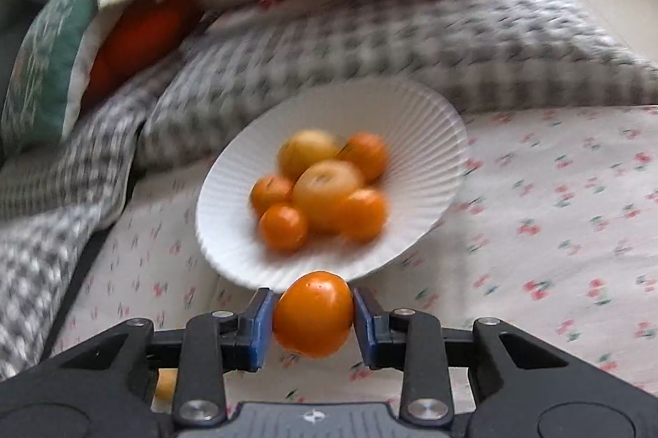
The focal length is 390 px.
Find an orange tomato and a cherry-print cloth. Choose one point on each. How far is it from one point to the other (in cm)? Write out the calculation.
Orange tomato: pixel (314, 314), depth ≈ 12.6 cm
Cherry-print cloth: pixel (586, 230), depth ≈ 21.7 cm
Offset in the image plane ≈ 18.7 cm
Depth offset = 21.7 − 12.6 = 9.1 cm
Straight-line distance = √(offset in the image plane² + depth offset²) = √(18.7² + 9.1²) = 20.8 cm
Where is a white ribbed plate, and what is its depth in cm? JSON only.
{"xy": [424, 131], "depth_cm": 28.3}
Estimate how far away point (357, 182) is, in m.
0.268
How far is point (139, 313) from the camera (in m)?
0.317
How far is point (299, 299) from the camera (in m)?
0.130
